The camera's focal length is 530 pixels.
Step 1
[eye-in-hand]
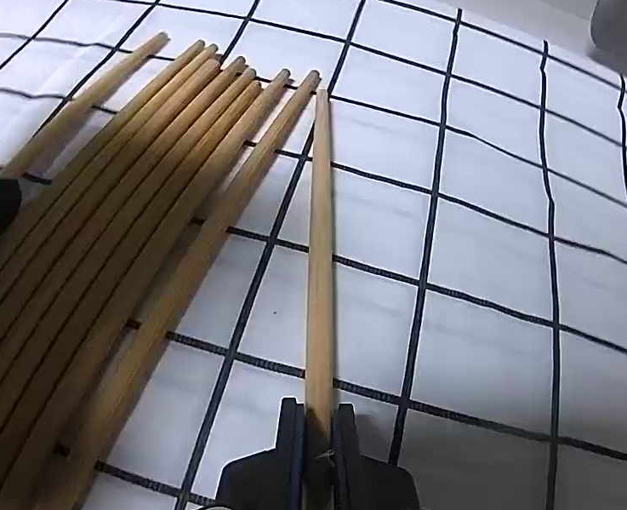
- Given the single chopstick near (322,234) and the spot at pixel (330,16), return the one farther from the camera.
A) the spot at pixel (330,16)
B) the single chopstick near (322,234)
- A
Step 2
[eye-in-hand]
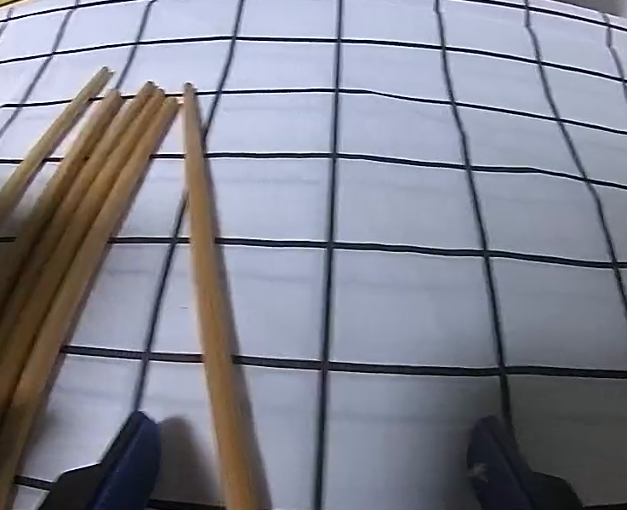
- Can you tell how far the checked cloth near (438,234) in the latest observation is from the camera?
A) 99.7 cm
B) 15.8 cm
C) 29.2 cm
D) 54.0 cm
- B
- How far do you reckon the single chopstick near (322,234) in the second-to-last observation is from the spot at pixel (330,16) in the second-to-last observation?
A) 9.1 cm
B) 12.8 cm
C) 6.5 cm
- B
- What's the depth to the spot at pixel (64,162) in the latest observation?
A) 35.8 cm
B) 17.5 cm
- B
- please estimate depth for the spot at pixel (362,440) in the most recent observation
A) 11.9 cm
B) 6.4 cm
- A
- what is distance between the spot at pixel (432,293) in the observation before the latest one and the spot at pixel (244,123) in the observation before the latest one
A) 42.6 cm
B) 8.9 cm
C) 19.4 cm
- B
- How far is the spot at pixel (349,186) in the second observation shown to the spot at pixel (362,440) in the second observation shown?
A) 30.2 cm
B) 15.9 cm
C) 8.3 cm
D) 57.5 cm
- C
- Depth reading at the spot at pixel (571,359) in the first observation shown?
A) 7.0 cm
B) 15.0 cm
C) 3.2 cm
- B
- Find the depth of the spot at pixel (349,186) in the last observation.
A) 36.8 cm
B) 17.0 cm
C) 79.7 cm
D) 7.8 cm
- B
